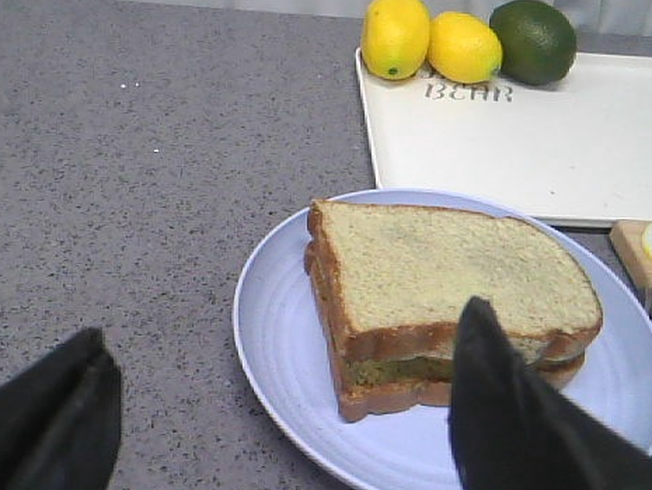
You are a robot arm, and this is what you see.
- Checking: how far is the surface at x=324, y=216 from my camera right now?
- The camera is 378mm from the surface at x=324, y=216.
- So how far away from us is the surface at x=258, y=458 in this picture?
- Maybe 328mm.
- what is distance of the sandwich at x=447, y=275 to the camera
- Around 347mm.
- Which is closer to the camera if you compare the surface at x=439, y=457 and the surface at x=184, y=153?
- The surface at x=439, y=457 is nearer.
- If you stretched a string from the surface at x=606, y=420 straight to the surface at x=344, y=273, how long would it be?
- 153mm or so.
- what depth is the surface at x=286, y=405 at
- Around 337mm.
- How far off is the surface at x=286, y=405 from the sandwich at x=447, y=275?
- Straight line: 102mm.
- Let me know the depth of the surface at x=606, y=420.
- Its depth is about 356mm.
